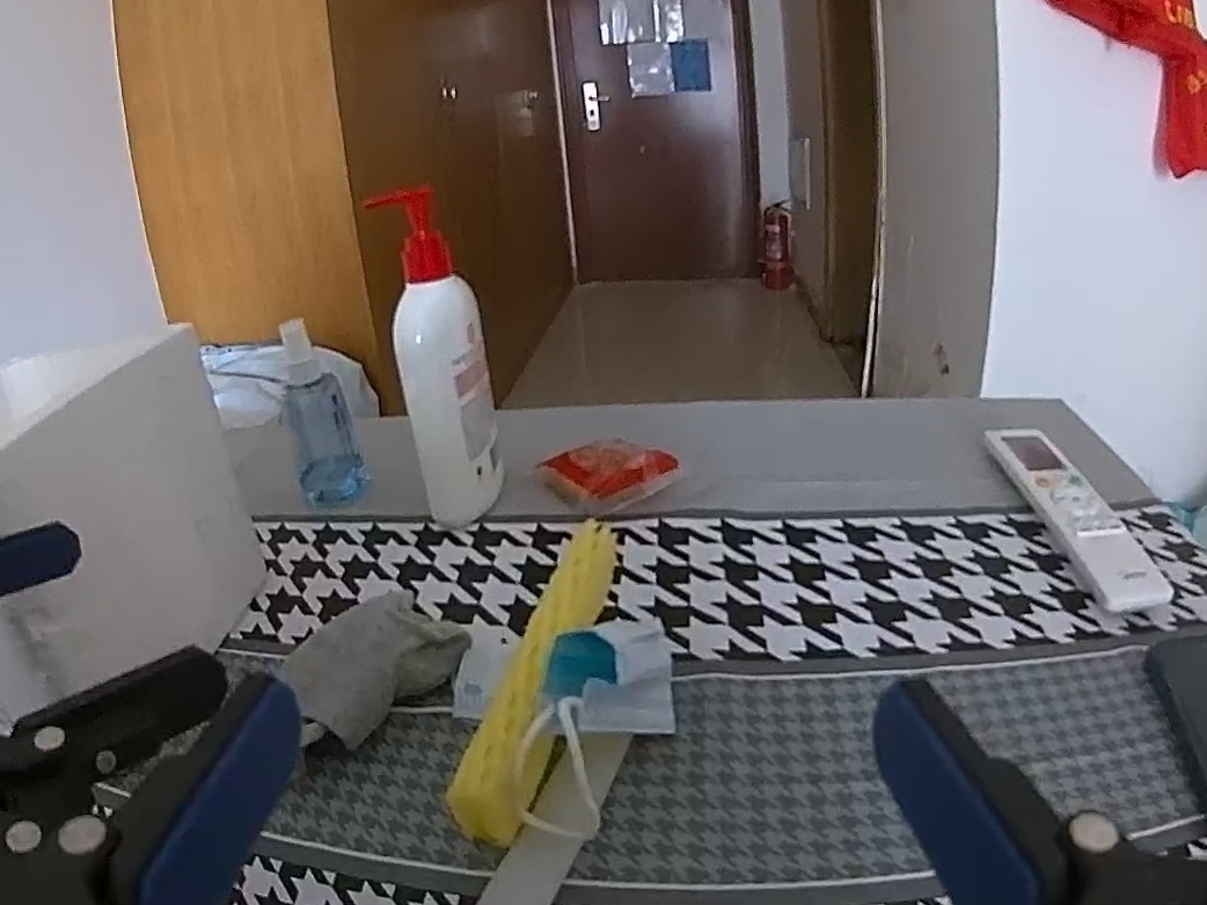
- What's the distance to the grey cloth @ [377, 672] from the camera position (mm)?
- 282 mm.
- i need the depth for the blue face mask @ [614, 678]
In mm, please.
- 215 mm.
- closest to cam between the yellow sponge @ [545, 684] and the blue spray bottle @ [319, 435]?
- The yellow sponge.
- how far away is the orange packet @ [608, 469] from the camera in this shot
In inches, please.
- 17.0 in.
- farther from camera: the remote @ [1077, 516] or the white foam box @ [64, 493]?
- The remote.
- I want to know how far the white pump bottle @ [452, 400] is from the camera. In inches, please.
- 15.6 in.
